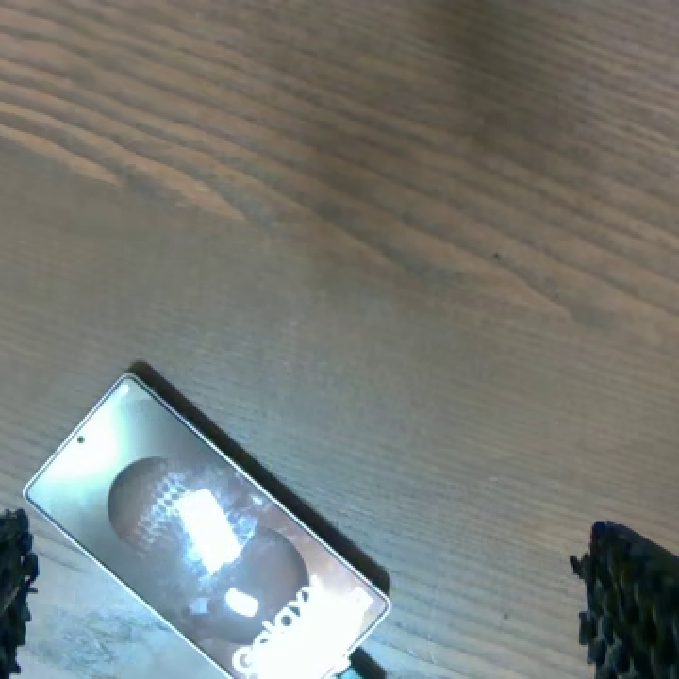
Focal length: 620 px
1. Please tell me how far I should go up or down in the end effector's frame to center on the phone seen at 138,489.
The gripper's vertical error to the phone seen at 138,489, expressed in its own frame, is 11.0 centimetres down.
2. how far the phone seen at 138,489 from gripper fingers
Measured at the fingertips, my distance to the phone seen at 138,489 is 20.3 centimetres.
